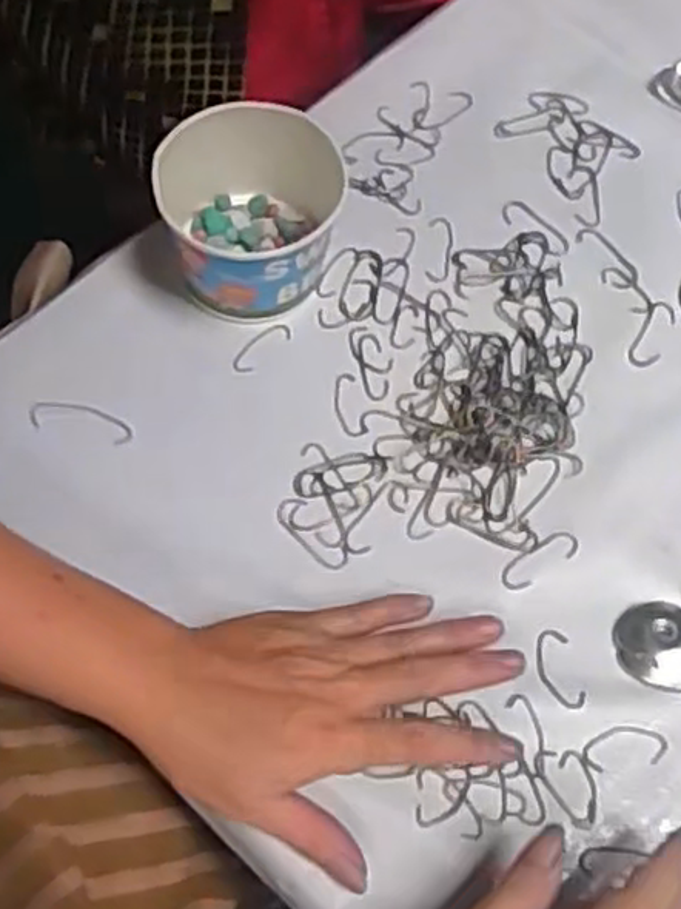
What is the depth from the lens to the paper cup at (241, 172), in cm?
52.7
